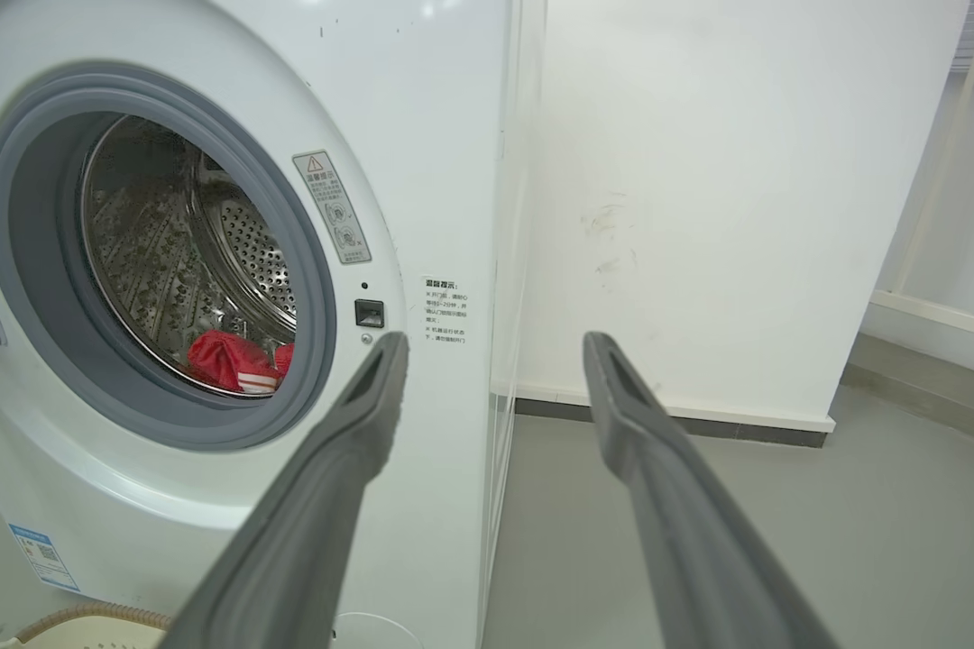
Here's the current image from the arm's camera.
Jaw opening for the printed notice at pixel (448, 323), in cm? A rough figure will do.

~3 centimetres

